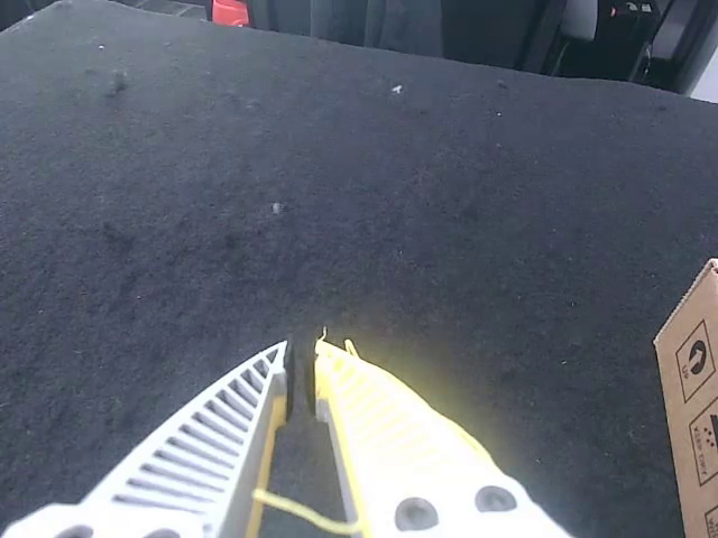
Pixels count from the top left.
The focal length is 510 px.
From this vantage point, how far off is the spot at (51, 260)? Reply in plain English.
It's about 11.8 inches away.
Is distance camera to the spot at (478, 420) smaller than 20 inches?
Yes
If you measured straight from the spot at (478, 420) to the spot at (51, 260) with a ruler, what would you get? Reply in plain English.
approx 10.0 inches
How far off is the spot at (680, 155) from whoever took this picture? Reply in plain English.
Estimated at 14.7 inches.
What's the camera's distance to the spot at (659, 445)? Reply in plain English.
Around 9.0 inches.
From the camera, how far is the spot at (316, 311)? Reply in plain English.
Roughly 10.8 inches.
